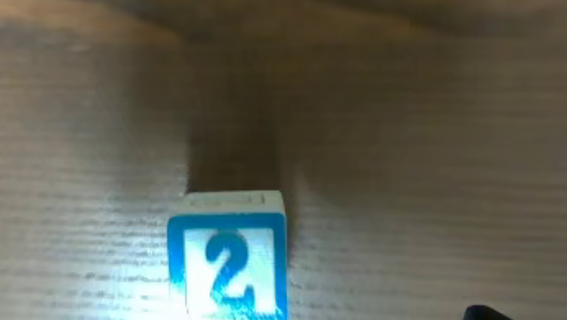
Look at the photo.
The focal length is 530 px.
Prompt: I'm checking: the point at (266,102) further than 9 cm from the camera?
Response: yes

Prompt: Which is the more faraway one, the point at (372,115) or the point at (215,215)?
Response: point at (372,115)

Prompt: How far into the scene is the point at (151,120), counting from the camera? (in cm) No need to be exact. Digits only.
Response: 16

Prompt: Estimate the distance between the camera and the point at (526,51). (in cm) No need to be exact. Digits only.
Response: 16

